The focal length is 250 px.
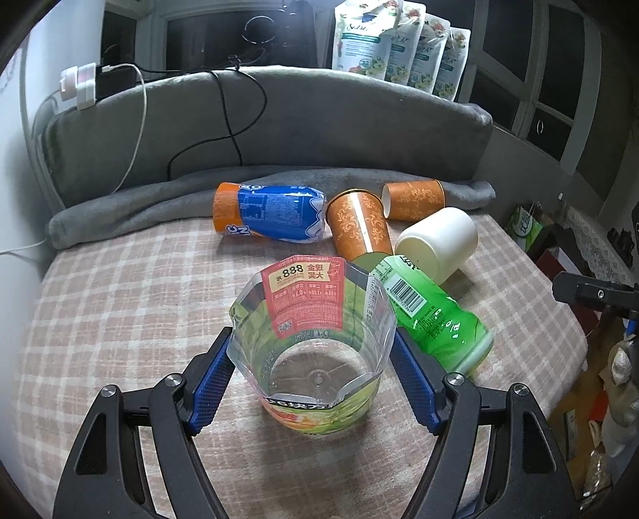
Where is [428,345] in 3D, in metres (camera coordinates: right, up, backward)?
(0.083, -0.059, -0.159)

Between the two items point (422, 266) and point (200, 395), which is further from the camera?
point (422, 266)

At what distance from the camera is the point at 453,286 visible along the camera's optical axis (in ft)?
0.89

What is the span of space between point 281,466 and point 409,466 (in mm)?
95

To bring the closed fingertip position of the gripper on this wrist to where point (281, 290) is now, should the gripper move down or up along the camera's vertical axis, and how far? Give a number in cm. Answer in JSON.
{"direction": "up", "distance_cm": 2.1}

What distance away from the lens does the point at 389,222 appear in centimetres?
34.4

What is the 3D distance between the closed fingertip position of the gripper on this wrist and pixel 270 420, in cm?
8.8

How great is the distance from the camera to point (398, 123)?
33.1 centimetres

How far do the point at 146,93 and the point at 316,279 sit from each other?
32.4cm

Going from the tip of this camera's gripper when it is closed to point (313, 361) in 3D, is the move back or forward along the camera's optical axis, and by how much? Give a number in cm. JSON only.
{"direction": "forward", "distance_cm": 2.9}

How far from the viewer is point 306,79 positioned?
10.14 inches

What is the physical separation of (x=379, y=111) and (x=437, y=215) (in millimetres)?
189

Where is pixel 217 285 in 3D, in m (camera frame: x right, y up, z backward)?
(-0.100, -0.020, -0.238)

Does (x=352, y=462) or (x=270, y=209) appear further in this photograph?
(x=270, y=209)

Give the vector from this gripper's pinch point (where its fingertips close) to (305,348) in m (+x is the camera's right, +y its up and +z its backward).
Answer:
(-0.006, -0.021, -0.028)

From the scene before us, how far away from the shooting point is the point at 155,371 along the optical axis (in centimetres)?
16.1

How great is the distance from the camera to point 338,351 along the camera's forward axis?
163 millimetres

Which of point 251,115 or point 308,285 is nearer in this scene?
point 308,285

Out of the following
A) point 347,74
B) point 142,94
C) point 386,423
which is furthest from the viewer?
point 347,74

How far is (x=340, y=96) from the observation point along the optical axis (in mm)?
284

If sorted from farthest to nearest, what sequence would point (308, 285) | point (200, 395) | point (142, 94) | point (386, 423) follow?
point (142, 94), point (386, 423), point (308, 285), point (200, 395)

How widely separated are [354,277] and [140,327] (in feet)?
0.67

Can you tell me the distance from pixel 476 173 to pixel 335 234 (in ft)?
1.39

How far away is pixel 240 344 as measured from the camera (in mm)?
100

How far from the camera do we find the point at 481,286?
0.901 ft

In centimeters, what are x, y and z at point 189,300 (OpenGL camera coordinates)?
(-12.4, -3.5, -21.9)

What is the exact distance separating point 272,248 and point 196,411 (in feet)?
0.76
